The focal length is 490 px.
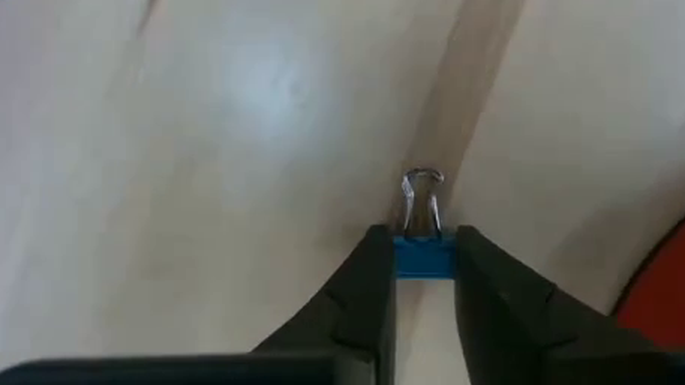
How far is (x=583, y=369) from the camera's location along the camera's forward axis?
0.161 feet

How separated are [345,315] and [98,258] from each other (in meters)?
0.075

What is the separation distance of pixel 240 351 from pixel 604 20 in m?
0.113

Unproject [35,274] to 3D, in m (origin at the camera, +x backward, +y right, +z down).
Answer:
(-0.120, -0.070, 0.019)

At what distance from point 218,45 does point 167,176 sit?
3.1cm

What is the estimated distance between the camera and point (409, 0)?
0.103 m

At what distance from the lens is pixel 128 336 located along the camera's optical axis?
0.396 ft

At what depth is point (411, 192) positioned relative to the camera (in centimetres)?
10.9

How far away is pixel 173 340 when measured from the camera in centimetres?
12.0

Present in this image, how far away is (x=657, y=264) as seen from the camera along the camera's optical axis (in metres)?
0.104

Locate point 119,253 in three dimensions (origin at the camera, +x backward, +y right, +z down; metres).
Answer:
(-0.117, -0.051, 0.014)

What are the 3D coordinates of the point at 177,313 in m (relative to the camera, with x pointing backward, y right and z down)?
(-0.119, -0.038, 0.028)

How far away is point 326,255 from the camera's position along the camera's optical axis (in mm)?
114

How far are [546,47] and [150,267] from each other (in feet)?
0.336

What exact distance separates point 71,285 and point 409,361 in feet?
0.265

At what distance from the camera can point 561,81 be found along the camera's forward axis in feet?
0.340

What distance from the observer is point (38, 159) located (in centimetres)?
11.5
